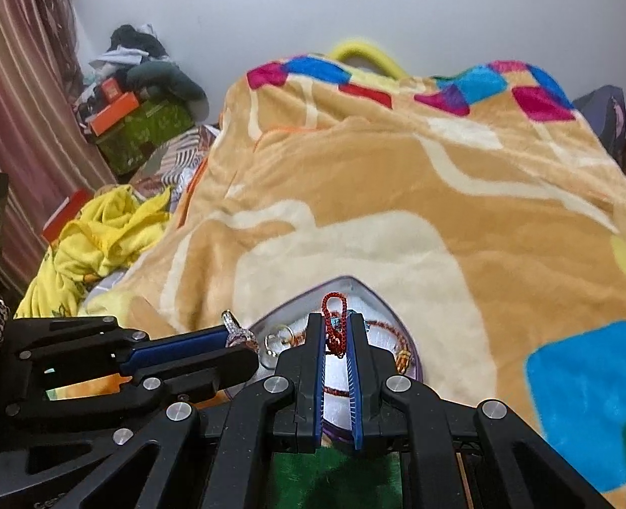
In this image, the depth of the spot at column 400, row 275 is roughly 204 millimetres.
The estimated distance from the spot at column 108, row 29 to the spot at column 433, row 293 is 2274 millimetres.
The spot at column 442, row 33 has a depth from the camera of 949 millimetres.
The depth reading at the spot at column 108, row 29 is 1252 millimetres.
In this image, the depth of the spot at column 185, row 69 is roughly 1422 millimetres.
